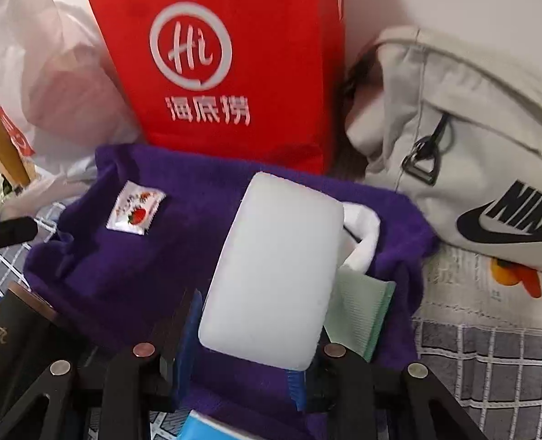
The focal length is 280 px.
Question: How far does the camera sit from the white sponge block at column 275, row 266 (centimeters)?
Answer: 7.6

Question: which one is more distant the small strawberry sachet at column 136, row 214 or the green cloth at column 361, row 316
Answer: small strawberry sachet

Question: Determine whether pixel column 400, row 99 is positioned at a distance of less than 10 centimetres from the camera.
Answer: No

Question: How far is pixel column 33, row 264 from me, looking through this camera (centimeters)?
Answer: 20.6

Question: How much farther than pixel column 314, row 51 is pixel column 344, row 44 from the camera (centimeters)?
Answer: 6.2

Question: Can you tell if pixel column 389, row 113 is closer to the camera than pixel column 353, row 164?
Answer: Yes

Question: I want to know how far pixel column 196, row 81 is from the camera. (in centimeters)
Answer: 22.7

